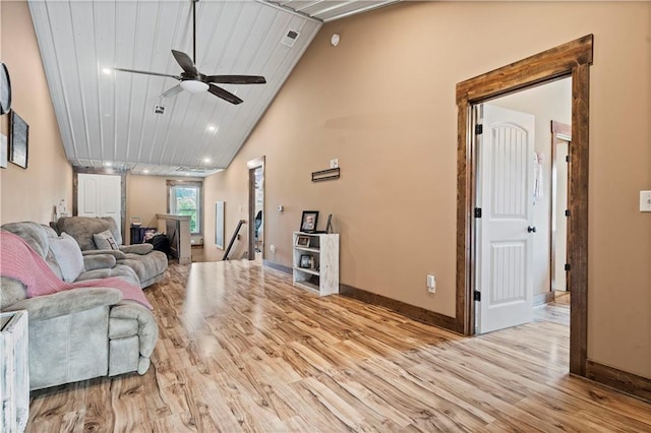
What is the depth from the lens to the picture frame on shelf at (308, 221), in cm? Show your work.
Edge pixels: (309, 210), (309, 232)
True size across the view ~ 33.0 cm
Size in pixels = 232 - 210 = 22 px
Focal length ~ 340 px
Depth = focal length * true size / size in pixels = 340 * 33.0 / 22 = 510.0 cm
